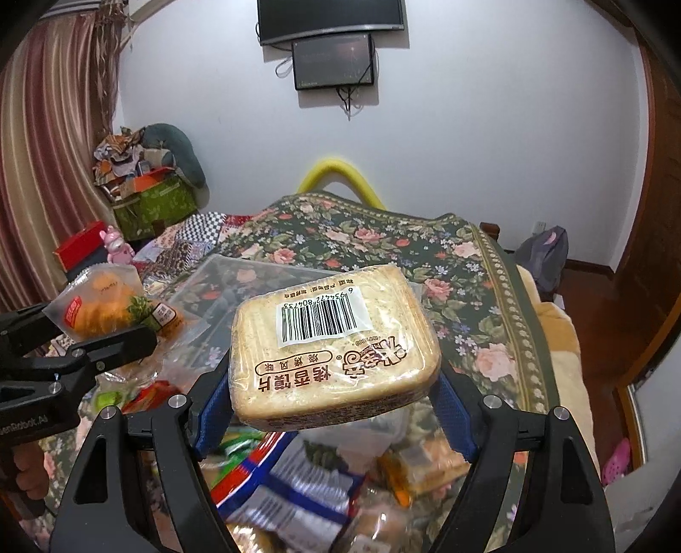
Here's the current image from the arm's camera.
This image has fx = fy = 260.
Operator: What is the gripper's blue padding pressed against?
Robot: The wrapped bread-like package
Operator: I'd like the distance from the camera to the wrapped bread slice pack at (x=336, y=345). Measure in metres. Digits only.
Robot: 0.088
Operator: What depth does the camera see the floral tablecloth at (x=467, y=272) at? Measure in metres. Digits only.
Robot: 0.407
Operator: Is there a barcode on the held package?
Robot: Yes, there is a barcode on its white label.
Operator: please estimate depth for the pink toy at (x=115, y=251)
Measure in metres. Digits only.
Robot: 0.776
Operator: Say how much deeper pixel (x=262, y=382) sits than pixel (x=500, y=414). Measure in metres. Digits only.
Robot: 0.020
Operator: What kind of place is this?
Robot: A room in a home
